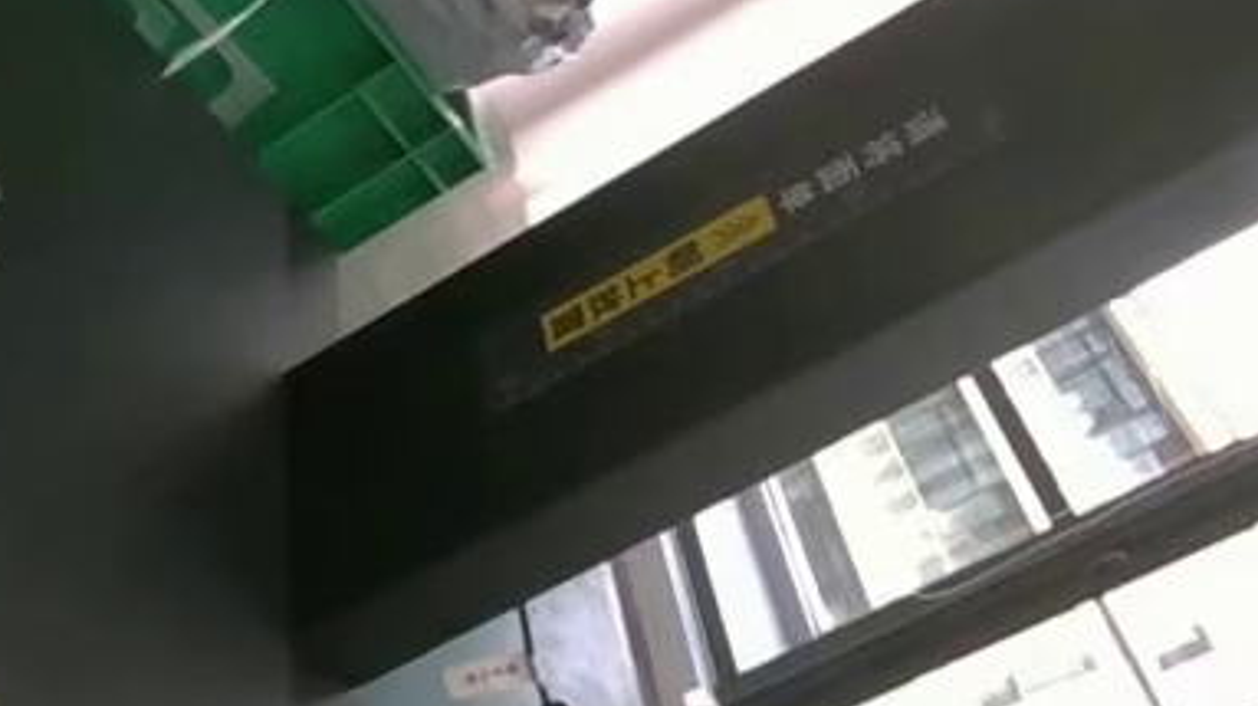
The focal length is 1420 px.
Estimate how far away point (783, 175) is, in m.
0.508
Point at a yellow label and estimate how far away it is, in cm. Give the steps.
Location: (747, 224)
Opposite edges: (547, 336), (773, 210)
Apparent span = sqrt((773 - 547)^2 + (336 - 210)^2) = 259 px
True span ≈ 9.4 cm
Depth = focal length * true span / apparent span = 1420 * 9.4 / 259 = 51.5 cm
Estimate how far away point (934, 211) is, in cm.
46.9
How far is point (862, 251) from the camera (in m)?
0.476
